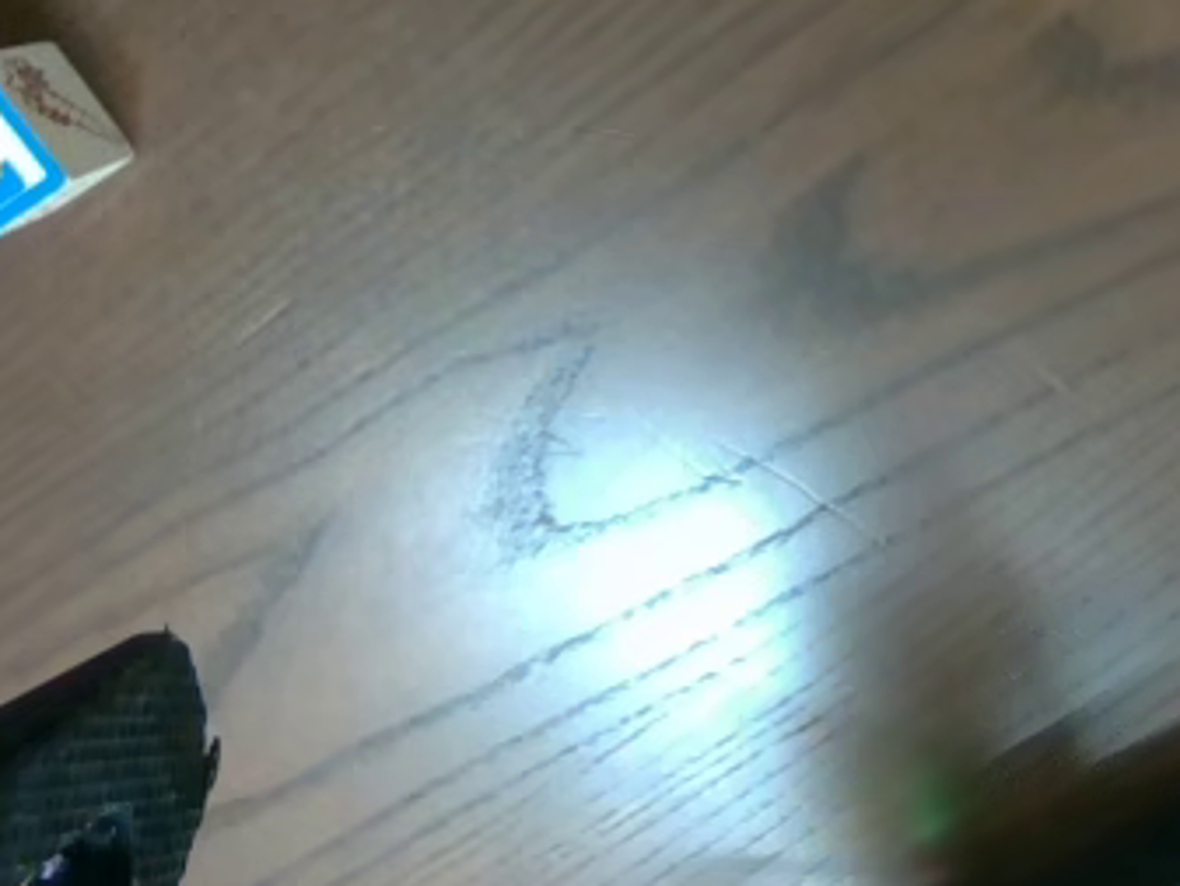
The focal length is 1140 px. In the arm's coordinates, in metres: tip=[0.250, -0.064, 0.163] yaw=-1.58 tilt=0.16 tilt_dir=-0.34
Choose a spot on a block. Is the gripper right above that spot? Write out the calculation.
Block: pixel (1, 138)
Spot straight below the gripper: (699, 245)
Error right in the picture: about -0.138 m
Error up in the picture: about 0.030 m
Picture right, in the arm's axes = (cos(yaw), sin(yaw)) = (cos(-1.58), sin(-1.58)) = (-0.009, -1.000)
Picture up, in the arm's axes = (-sin(yaw), cos(yaw)) = (1.000, -0.009)
Move = error right * picture right + error up * picture up = -0.138 * (-0.009, -1.000) + 0.030 * (1.000, -0.009) = (0.031, 0.138) m
New position = tip + move = (0.250, -0.064) + (0.031, 0.138) = (0.281, 0.074) m
Length of the move = sqrt(0.031^2 + 0.138^2) = 0.141 m
Lined up (within 0.02 m)? 0.141 >= 0.02, so no
